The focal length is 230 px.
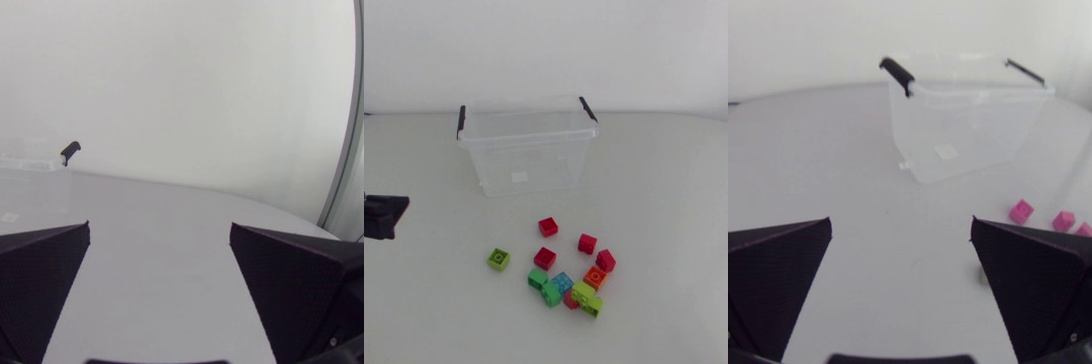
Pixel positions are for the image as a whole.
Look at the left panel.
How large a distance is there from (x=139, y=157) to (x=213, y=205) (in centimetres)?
29.6

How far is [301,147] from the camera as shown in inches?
30.94

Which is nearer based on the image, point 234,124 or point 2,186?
point 2,186

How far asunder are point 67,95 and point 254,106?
637mm

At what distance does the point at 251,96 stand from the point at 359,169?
654mm

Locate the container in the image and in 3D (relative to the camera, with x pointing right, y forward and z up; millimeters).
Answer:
(10,177), at (-299, 322, 4)

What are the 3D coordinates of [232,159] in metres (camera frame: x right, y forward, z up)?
(0.179, 0.788, 0.078)

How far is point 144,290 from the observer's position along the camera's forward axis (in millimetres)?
344

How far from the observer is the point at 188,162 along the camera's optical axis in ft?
2.570

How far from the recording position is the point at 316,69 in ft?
2.213

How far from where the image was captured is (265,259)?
2.96 inches

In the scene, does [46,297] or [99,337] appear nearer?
[46,297]

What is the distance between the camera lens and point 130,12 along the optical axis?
22.82 inches

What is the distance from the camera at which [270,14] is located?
0.598m

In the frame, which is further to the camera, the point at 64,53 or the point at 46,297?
the point at 64,53

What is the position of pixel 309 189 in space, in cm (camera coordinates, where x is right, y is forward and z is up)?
(53.4, 85.5, -3.7)

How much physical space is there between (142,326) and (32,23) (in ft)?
3.115

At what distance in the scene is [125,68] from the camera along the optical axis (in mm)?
654
